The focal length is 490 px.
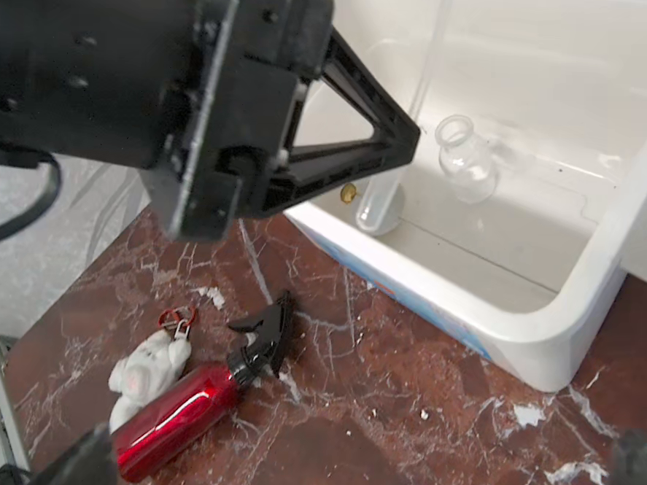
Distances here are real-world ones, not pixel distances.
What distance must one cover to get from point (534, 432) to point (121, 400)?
37.3 cm

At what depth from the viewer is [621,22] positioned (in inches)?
11.97

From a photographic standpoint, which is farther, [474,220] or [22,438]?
[22,438]

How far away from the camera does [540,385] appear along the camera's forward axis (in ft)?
1.16

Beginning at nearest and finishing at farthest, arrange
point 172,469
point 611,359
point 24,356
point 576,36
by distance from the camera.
point 576,36
point 611,359
point 172,469
point 24,356

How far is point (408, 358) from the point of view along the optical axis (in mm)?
434

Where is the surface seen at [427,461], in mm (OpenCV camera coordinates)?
(80, 150, 390)

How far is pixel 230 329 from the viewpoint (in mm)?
535

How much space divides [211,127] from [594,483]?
0.35m

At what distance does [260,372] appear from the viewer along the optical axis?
1.550 ft

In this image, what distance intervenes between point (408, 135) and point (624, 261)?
14.4 centimetres

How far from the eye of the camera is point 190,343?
55.3 centimetres

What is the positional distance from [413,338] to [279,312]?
13.0cm

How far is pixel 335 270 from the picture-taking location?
1.680 feet

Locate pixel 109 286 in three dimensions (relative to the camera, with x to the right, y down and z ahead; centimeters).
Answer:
(-26.8, 4.7, 66.0)

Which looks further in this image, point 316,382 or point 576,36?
point 316,382

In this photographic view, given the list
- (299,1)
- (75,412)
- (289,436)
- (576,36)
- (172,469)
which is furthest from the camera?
(75,412)

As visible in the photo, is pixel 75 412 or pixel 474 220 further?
pixel 75 412

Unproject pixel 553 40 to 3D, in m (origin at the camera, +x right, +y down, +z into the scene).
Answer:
(0.177, -0.145, 0.352)

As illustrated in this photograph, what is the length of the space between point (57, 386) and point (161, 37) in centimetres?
58.5

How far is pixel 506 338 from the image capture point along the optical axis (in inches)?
9.05

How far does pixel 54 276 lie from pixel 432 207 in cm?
56.1

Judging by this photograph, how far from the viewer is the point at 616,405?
1.142 ft
